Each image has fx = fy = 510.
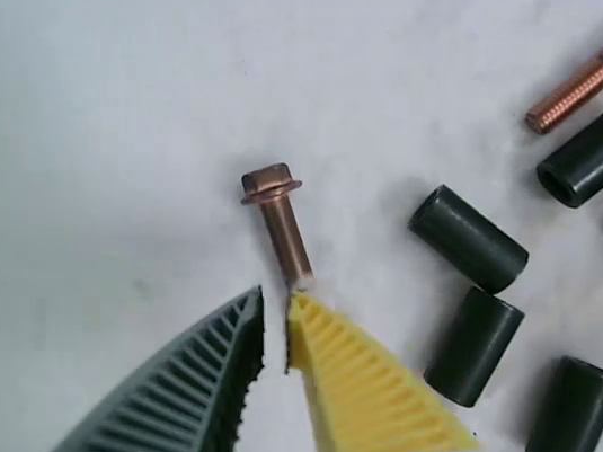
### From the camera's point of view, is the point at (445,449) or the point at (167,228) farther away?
Of the point at (167,228) and the point at (445,449), the more remote from the camera is the point at (167,228).

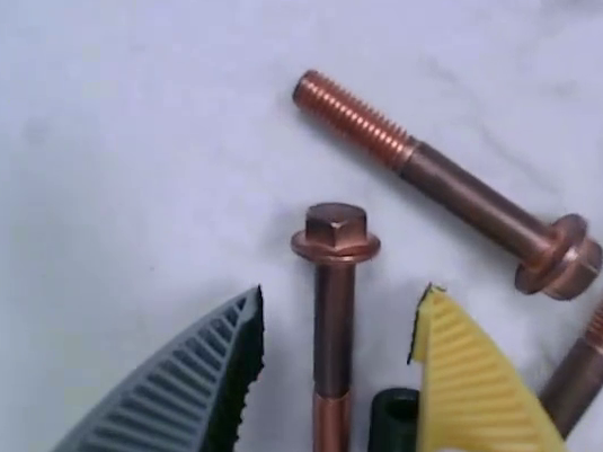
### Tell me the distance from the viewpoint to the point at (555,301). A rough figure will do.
From the look of it, the point at (555,301) is 0.12 metres from the camera.

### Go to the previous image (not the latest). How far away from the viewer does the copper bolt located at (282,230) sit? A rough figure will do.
The range from the camera to the copper bolt located at (282,230) is 0.16 metres.

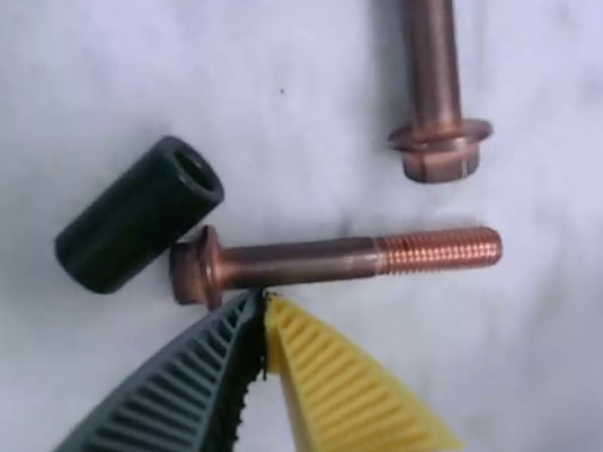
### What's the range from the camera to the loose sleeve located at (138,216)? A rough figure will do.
The loose sleeve located at (138,216) lies at roughly 0.11 metres from the camera.

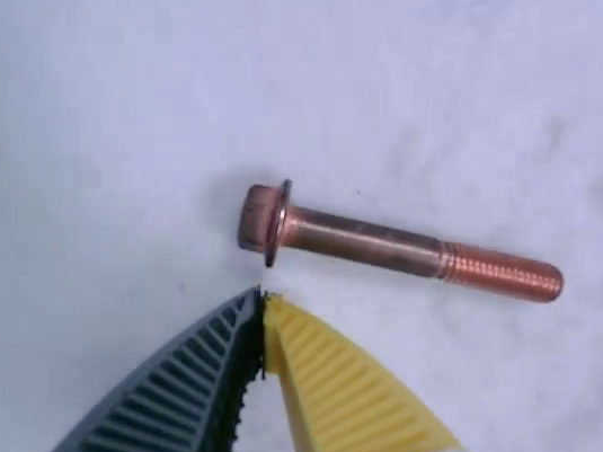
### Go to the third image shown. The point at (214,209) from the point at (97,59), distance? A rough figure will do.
The actual distance between the point at (214,209) and the point at (97,59) is close to 0.04 metres.

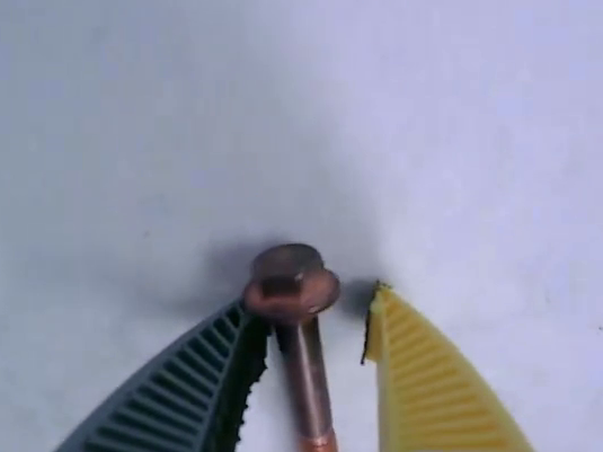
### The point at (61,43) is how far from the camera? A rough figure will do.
The depth of the point at (61,43) is 0.10 metres.

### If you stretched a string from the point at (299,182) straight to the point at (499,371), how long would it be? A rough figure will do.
As the crow flies, the point at (299,182) to the point at (499,371) is 0.08 metres.

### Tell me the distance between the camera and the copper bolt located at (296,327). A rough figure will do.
From the look of it, the copper bolt located at (296,327) is 0.11 metres from the camera.

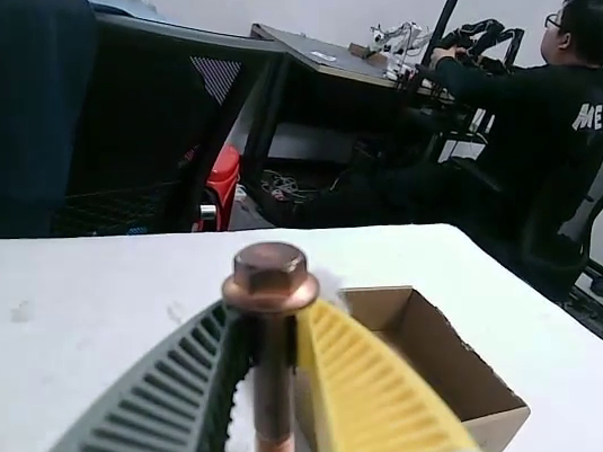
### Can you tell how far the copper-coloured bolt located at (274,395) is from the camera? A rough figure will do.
Looking through the camera, the copper-coloured bolt located at (274,395) is about 0.12 metres away.

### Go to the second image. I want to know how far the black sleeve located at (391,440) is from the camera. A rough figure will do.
The camera is separated from the black sleeve located at (391,440) by 0.11 metres.

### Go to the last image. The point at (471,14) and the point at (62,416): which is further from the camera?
Comparing the point at (471,14) with the point at (62,416), the object at greater depth is the point at (471,14).

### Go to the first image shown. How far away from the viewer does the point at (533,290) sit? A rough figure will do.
The point at (533,290) is at a depth of 0.17 metres.

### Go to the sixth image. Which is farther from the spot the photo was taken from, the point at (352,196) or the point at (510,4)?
Between the point at (352,196) and the point at (510,4), the object deeper in the scene is the point at (510,4).

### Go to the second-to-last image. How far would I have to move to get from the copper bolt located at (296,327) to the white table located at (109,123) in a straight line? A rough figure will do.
Measured in 3D, the distance from the copper bolt located at (296,327) to the white table located at (109,123) is 0.06 metres.

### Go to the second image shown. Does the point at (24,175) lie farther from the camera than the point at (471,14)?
yes

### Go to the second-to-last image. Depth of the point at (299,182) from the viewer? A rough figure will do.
Measured from the camera, the point at (299,182) is 0.11 metres away.

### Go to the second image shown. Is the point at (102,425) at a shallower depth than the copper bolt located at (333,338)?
yes

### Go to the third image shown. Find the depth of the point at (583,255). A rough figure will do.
Relative to the camera, the point at (583,255) sits at a depth of 0.13 metres.

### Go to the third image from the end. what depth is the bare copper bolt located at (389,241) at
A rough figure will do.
The estimated depth of the bare copper bolt located at (389,241) from the camera is 0.12 metres.

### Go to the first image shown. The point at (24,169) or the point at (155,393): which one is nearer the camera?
Between the point at (24,169) and the point at (155,393), the one that comes first in depth is the point at (155,393).

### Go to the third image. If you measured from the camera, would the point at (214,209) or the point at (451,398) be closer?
The point at (214,209) and the point at (451,398) differ in depth, and the closer of them is the point at (214,209).

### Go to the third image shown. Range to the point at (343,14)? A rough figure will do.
The camera depth at the point at (343,14) is 0.11 metres.

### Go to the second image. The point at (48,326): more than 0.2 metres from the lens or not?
no

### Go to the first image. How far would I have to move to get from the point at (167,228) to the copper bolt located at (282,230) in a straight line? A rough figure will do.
Measured in 3D, the distance from the point at (167,228) to the copper bolt located at (282,230) is 0.04 metres.

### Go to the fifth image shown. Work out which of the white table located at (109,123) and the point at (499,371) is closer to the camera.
Between the point at (499,371) and the white table located at (109,123), the nearer to the camera turns out to be the white table located at (109,123).

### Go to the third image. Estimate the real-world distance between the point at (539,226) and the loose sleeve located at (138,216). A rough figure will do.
distance from the point at (539,226) to the loose sleeve located at (138,216) is roughly 0.09 metres

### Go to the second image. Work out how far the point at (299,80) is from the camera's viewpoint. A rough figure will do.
The point at (299,80) has a depth from the camera of 0.11 metres.

